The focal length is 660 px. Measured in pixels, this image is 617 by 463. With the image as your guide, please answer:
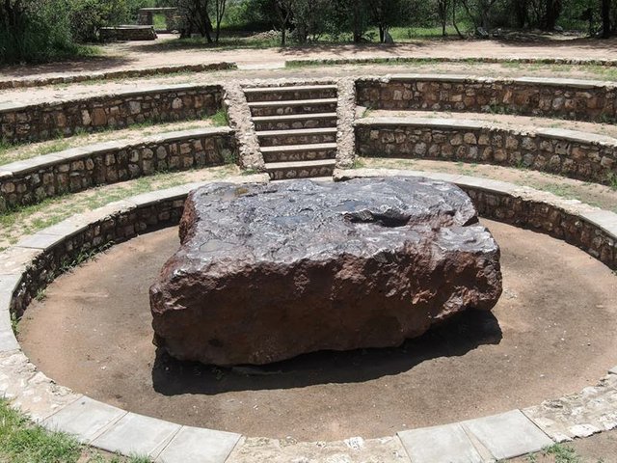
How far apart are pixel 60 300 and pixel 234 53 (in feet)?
44.8

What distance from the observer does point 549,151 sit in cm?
1034

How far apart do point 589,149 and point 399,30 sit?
16826mm

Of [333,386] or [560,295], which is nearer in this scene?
[333,386]

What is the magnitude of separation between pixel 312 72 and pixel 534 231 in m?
7.19

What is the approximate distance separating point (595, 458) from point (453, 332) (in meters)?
2.36

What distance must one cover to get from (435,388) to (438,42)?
1762 cm

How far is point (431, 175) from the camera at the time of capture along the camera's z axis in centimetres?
1004

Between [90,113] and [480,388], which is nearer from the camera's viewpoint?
[480,388]

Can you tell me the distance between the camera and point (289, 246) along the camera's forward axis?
5.81 m

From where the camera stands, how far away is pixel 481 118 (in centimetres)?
1193

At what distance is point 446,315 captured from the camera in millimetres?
6160

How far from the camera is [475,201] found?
9.64 meters

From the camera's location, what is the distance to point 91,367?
236 inches

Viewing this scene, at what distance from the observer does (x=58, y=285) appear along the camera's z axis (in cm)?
763

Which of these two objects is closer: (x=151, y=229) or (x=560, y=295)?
(x=560, y=295)

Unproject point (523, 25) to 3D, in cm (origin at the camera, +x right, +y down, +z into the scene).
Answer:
(869, -834, 2653)

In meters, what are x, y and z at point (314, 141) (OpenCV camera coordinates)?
(0.11, -1.60, 11.61)

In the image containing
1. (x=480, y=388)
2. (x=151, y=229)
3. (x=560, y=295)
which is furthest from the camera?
(x=151, y=229)

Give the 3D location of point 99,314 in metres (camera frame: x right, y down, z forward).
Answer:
(-2.22, 0.89, 6.95)

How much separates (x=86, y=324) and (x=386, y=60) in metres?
11.0

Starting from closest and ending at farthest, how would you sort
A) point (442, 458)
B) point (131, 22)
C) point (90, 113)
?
point (442, 458) < point (90, 113) < point (131, 22)

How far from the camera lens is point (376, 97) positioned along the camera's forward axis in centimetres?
1288
